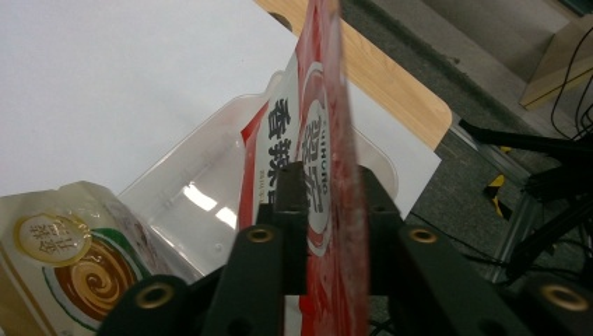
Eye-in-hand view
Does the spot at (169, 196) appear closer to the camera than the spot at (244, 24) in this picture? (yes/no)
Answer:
Yes
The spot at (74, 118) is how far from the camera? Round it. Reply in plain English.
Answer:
About 27 centimeters.
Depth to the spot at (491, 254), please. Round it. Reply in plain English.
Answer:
Roughly 105 centimeters from the viewpoint.
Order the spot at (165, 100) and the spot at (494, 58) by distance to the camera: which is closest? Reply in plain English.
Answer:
That's the spot at (165, 100).
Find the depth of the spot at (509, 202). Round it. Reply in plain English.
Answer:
Around 113 centimeters.
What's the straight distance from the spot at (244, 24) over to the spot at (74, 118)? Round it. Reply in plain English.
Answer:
Just about 19 centimeters.
